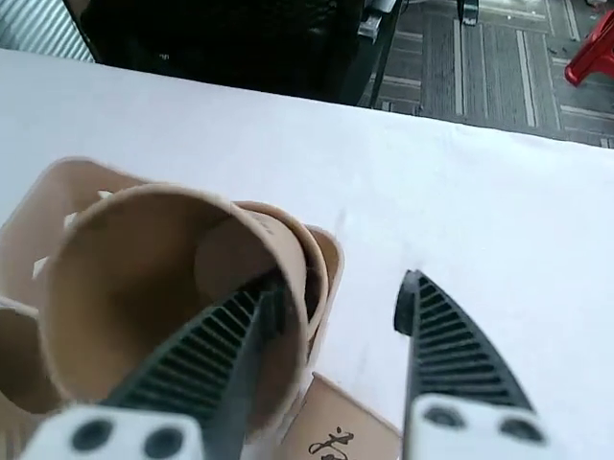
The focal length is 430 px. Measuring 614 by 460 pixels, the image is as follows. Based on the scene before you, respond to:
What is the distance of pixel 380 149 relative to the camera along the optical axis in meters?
0.417

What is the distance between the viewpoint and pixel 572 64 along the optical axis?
1493 millimetres

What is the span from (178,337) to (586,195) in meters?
0.419

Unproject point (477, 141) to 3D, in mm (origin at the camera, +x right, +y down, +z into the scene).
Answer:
(171, -80, 425)

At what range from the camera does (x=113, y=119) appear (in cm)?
42.7

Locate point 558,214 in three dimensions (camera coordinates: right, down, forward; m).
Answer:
(0.229, -0.008, 0.390)

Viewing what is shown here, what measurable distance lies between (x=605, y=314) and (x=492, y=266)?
0.305 feet

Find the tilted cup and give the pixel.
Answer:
[145, 287]

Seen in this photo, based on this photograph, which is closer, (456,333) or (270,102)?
(456,333)

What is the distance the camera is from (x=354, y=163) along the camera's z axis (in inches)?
16.12

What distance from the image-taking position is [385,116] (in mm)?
437

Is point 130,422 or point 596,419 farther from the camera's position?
point 596,419

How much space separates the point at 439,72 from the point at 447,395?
1.571 m

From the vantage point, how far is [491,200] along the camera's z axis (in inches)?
15.51

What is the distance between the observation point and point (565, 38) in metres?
1.587

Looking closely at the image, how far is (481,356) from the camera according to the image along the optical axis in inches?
3.67

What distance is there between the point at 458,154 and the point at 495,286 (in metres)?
0.132

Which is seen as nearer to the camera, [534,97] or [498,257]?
[498,257]
